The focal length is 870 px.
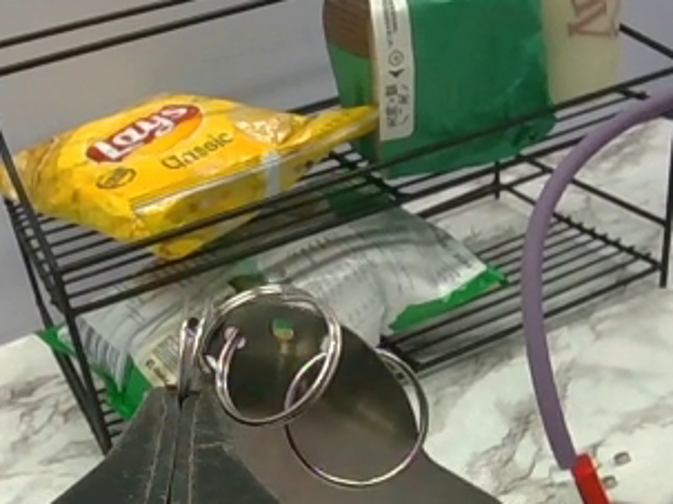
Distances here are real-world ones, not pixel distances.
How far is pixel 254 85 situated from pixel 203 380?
597 millimetres

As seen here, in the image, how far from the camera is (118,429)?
52.8 centimetres

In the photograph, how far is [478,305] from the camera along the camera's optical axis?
666mm

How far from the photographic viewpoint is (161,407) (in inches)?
5.23

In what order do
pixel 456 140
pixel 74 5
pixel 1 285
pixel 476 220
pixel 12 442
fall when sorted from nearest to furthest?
pixel 456 140 < pixel 12 442 < pixel 74 5 < pixel 1 285 < pixel 476 220

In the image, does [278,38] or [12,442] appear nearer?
[12,442]

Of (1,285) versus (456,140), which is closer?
(456,140)

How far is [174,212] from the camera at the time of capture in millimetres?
464

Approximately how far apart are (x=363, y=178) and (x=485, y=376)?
0.525 feet

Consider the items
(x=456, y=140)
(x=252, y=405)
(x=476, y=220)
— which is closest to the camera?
(x=252, y=405)

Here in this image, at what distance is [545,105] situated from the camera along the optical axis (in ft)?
1.861

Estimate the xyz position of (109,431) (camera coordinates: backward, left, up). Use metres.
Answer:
(-0.517, 0.139, -0.111)

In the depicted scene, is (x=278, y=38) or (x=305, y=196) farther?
(x=278, y=38)

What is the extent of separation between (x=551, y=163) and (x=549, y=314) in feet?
0.889

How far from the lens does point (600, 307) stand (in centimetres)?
66.2

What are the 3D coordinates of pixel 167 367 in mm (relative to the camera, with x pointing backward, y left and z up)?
(-497, 99, -67)

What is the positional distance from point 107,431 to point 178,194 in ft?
0.529

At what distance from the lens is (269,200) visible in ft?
1.596

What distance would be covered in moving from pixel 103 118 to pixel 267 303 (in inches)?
20.30

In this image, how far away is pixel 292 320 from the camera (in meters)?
0.139

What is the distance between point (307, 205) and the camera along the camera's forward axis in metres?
0.540

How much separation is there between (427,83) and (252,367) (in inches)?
15.42

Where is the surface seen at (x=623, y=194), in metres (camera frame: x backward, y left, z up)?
(-0.814, -0.251, 0.050)
